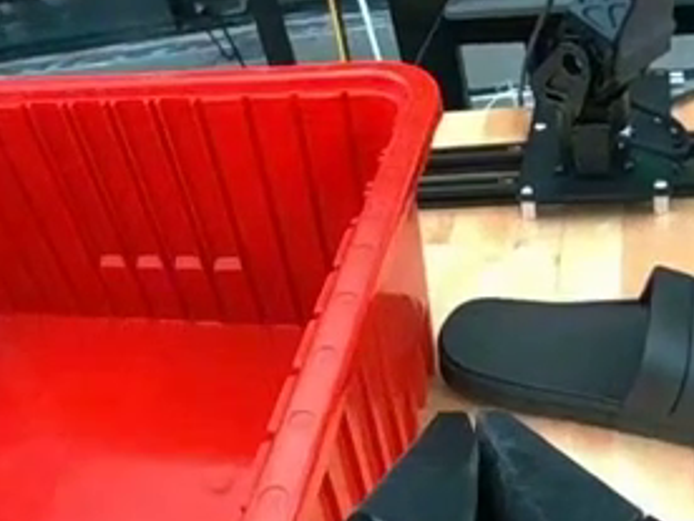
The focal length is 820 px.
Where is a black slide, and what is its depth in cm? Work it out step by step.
Location: (682, 366)
Endpoints: (652, 435), (684, 275)
Span in the image = sqrt((684 - 652)^2 + (435 - 275)^2) = 163 px
Physical span ≈ 9.9 cm
Depth = focal length * physical span / span in the image = 820 * 9.9 / 163 = 49.8 cm
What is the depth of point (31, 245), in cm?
63.6
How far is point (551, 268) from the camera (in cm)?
64.6
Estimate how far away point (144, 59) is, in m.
3.521
